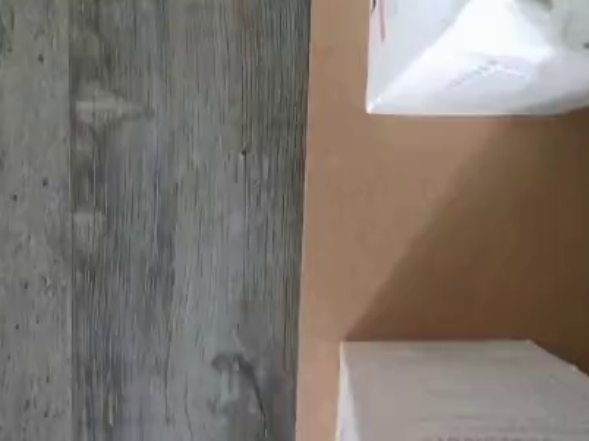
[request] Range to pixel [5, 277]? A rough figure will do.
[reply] Looks like 36 centimetres.
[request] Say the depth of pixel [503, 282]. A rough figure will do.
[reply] It's 29 centimetres away.
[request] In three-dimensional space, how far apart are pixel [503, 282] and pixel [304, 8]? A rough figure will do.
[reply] It comes to 14 centimetres.
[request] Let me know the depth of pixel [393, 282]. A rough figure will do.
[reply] It's about 29 centimetres away.
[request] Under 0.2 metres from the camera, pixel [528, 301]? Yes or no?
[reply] no
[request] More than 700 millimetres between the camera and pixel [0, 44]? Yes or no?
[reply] no
